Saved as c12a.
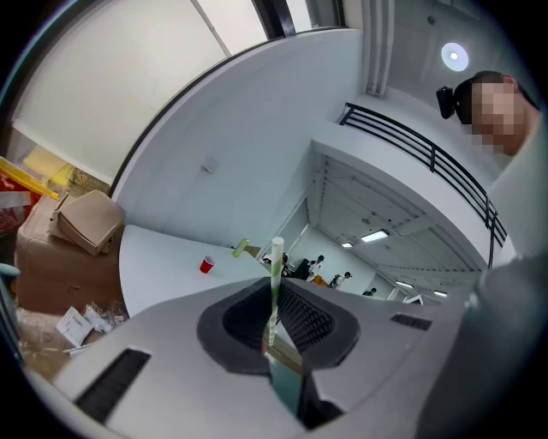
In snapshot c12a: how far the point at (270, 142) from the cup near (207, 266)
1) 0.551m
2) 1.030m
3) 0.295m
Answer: 2
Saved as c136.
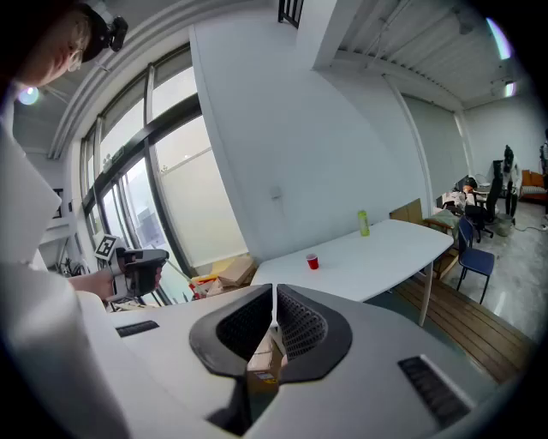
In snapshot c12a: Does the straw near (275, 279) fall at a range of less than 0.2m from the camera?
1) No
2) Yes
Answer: 2
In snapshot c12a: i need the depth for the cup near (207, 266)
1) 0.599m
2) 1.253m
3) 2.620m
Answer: 1
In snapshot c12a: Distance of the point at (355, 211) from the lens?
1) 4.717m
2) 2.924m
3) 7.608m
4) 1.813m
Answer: 2
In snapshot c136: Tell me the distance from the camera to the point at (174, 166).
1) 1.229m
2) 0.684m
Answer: 1
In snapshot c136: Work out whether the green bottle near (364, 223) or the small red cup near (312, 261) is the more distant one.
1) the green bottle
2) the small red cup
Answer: 1
